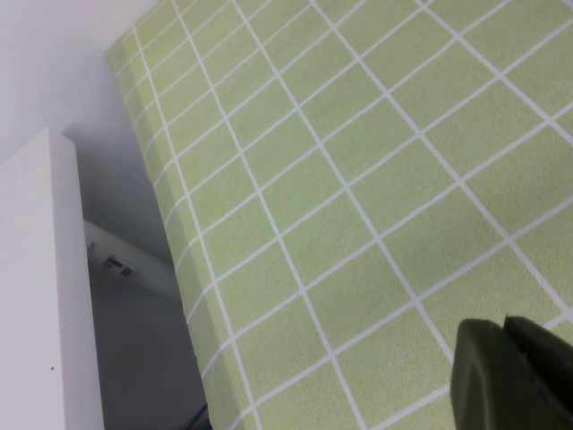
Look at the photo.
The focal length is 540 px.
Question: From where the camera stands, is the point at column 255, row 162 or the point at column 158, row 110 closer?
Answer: the point at column 255, row 162

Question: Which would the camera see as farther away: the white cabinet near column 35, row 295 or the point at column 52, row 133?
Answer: the point at column 52, row 133

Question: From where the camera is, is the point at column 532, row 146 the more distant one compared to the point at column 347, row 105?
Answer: no

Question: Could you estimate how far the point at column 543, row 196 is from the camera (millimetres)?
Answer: 265mm

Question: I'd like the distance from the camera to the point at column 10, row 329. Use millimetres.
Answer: 423mm

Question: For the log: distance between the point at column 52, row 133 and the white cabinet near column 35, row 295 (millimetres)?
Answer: 214mm

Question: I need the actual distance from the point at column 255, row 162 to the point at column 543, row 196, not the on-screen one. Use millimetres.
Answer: 189mm

